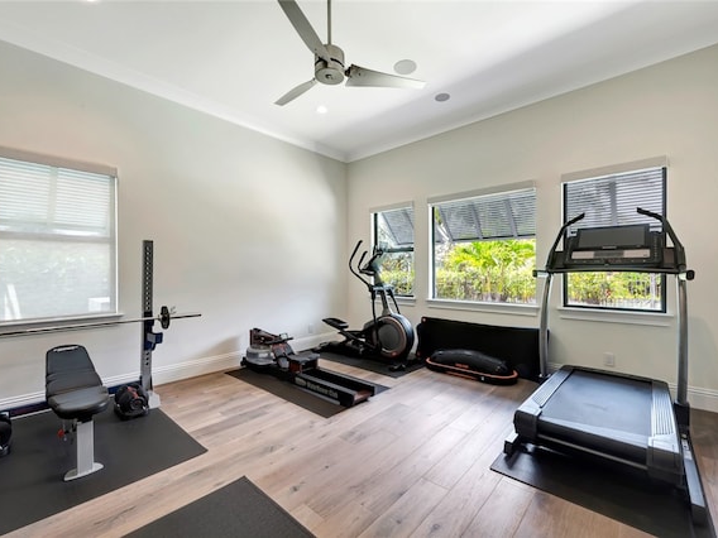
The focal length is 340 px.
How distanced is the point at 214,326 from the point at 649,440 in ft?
14.0

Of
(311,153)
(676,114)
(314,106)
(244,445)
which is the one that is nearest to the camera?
(244,445)

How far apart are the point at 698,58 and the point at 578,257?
6.91 feet

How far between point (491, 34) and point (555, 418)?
320 cm

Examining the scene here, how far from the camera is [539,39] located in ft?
9.87

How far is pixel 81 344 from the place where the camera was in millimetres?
3376

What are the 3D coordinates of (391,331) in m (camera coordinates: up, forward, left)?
(-0.83, 4.44, -0.44)

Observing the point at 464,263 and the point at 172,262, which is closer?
the point at 172,262

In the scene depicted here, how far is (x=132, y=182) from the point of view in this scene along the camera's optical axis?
3.67 m

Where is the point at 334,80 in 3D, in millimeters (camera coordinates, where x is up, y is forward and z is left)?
(1419, 2526, 180)

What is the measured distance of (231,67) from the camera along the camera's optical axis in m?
3.50

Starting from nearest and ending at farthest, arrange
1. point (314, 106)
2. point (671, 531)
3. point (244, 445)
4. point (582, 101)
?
point (671, 531) → point (244, 445) → point (582, 101) → point (314, 106)

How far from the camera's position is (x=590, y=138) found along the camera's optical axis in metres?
3.52

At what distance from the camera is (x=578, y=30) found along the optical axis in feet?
9.47

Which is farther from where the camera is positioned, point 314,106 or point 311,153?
point 311,153

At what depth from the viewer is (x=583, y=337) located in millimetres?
3567

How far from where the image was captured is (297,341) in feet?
17.2

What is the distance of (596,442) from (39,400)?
448 centimetres

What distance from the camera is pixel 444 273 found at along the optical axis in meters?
4.93

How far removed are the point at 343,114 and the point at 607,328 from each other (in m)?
4.06

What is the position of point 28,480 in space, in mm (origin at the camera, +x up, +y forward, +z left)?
(-1292, 2118, 2012)

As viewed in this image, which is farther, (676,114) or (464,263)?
(464,263)

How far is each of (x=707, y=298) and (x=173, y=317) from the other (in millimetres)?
4885
